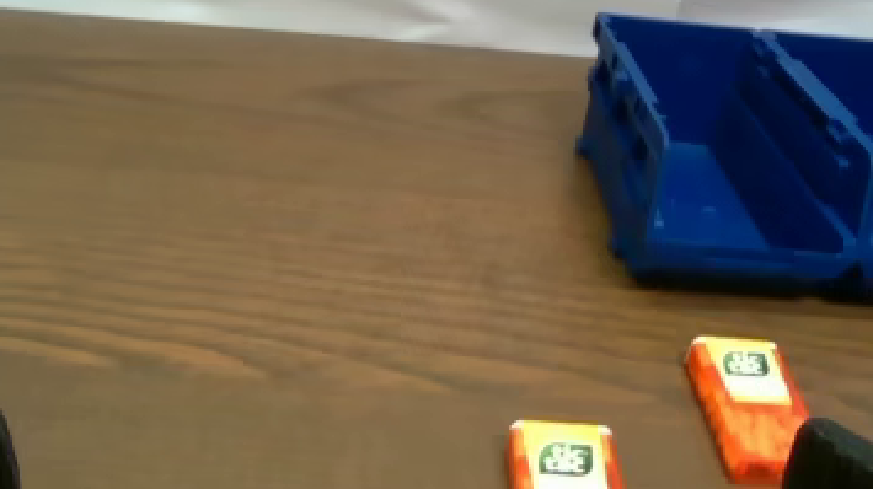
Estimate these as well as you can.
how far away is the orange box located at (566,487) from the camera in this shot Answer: 27.3 centimetres
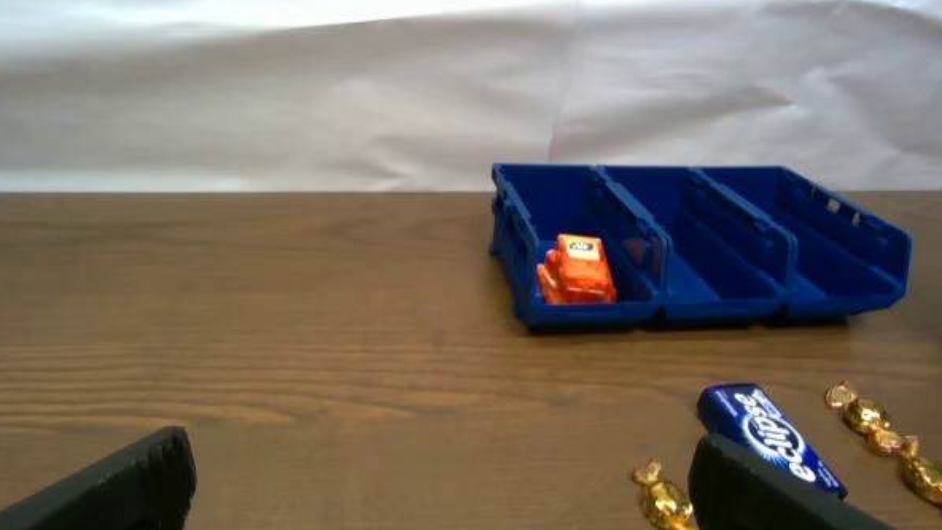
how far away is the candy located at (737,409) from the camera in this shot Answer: 30.3 centimetres
